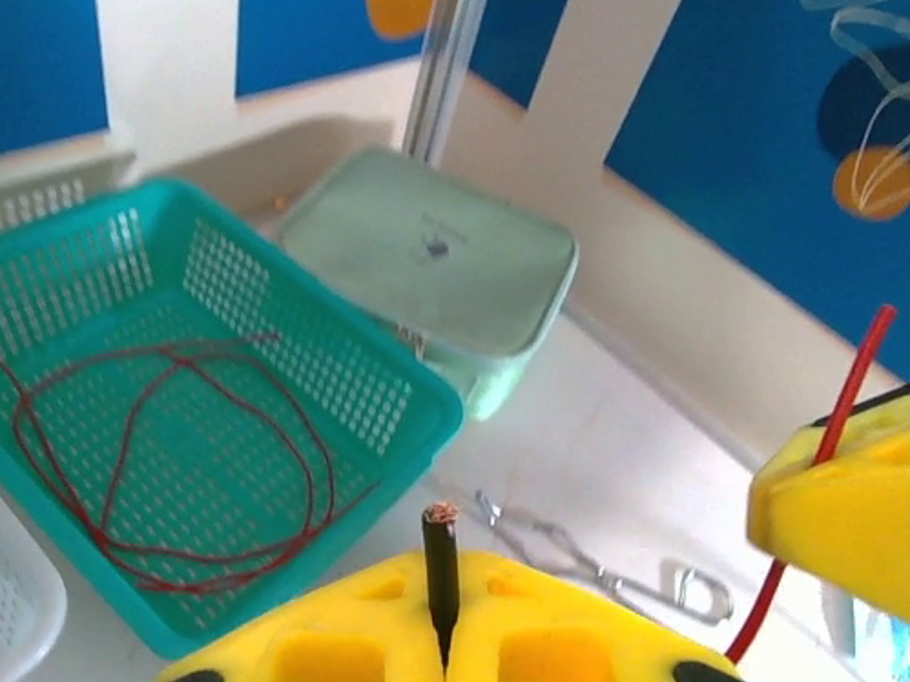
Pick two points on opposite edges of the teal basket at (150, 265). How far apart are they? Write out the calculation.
True span ≈ 26.4 cm
Opposite edges: (21, 504), (289, 259)
Span in the image = √((289 − 21)² + (504 − 259)²) = 363 px
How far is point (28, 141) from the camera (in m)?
0.569
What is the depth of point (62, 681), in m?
0.439
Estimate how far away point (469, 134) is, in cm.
88.4
